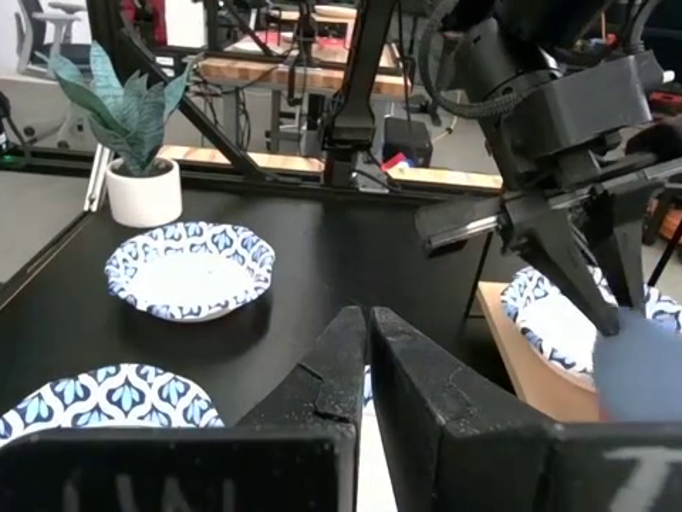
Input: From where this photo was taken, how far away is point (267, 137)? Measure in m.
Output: 2.800 m
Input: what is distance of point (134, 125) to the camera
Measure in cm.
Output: 58.7 cm
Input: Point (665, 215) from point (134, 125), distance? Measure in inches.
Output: 117.1 in
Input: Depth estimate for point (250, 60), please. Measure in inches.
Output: 73.3 in
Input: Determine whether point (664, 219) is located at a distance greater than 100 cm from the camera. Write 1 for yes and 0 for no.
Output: 1
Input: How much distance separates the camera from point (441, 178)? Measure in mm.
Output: 899 mm
